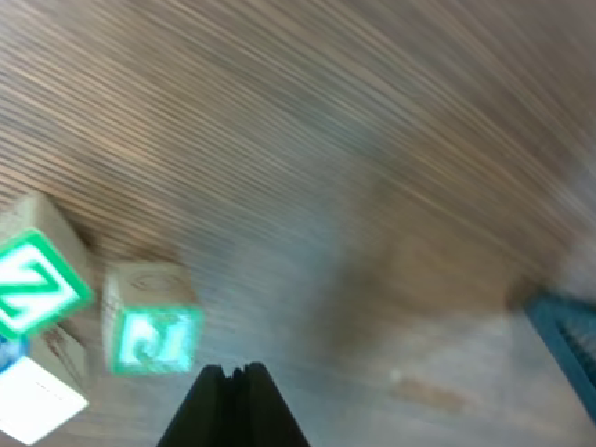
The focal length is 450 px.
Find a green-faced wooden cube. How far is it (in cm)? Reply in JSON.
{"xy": [150, 303], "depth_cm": 15.5}
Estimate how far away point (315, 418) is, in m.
0.263
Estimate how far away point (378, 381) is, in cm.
26.6
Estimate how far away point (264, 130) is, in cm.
17.0
